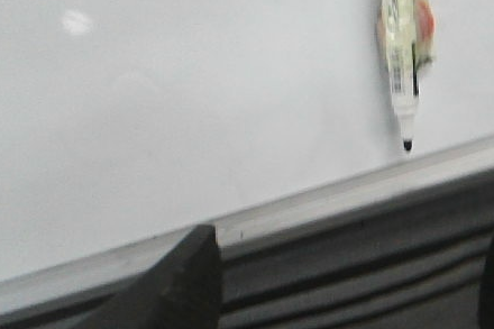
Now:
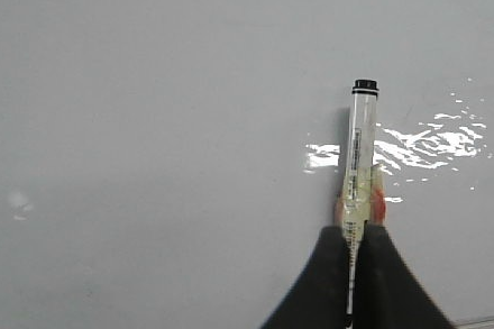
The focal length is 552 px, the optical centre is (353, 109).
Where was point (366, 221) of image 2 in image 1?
[413, 43]
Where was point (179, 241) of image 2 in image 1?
[219, 91]
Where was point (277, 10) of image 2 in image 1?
out of view
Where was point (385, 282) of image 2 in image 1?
on the gripper
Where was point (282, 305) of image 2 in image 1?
on the gripper
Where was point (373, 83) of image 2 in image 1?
out of view
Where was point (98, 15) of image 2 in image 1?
out of view
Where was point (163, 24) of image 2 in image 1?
out of view
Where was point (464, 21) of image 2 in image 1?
out of view
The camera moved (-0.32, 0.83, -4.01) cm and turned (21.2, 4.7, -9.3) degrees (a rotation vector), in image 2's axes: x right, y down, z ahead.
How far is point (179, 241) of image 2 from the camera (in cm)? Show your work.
Match in image 1: (219, 91)
Lens distortion: small
Corrected for the turn = (219, 91) rotated by (-21.2, -4.7, 9.3) degrees = (149, 276)
Shift in y = 276 - 241 = 35 px
Pixels from centre = 276 - 109 = 167 px
Depth = (focal length * move down - pixels from centre * move ahead) / shift = (552 * 0.83 - 167 * (-4.01)) / 35 = (458.16 - (-669.67)) / 35 = 1127.83 / 35 = 32.2 cm
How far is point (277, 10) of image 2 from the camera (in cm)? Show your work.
Match in image 1: out of view, so can't triangulate
Depth by eye ~ 34.0 cm
